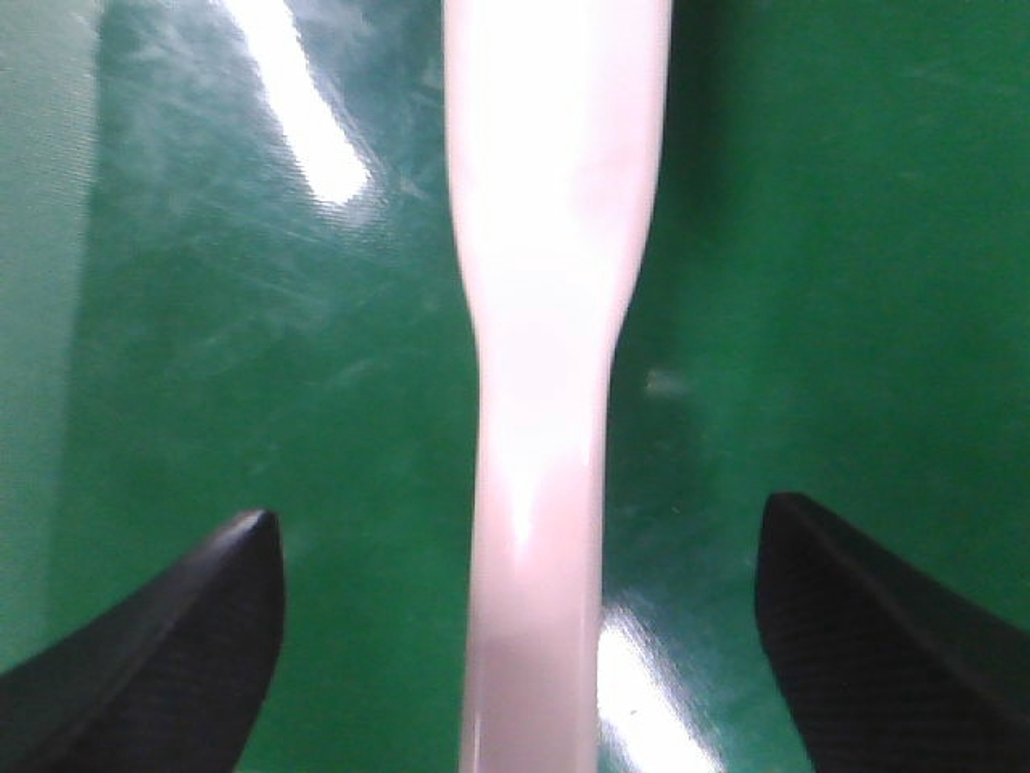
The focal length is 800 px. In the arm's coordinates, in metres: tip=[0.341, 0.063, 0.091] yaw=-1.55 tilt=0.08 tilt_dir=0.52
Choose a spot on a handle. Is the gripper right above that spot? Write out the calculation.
Handle: pixel (538, 403)
Spot straight below the gripper: (521, 501)
Gap right in the picture ≈ 0.002 m
Gap up in the picture ≈ 0.016 m
Picture right, in the arm's axes = (cos(yaw), sin(yaw)) = (cos(-1.55), sin(-1.55)) = (0.021, -1.000)
Picture up, in the arm's axes = (-sin(yaw), cos(yaw)) = (1.000, 0.021)
Move = gap right × picture right + gap up × picture up = 0.002 × (0.021, -1.000) + 0.016 × (1.000, 0.021) = (0.016, -0.002) m
New position = tip + move = (0.341, 0.063) + (0.016, -0.002) = (0.357, 0.061) m
Distance to move = √(0.016² + (-0.002)²) = 0.016 m
Lined up (within 0.02 m)? 0.016 < 0.02, so yes
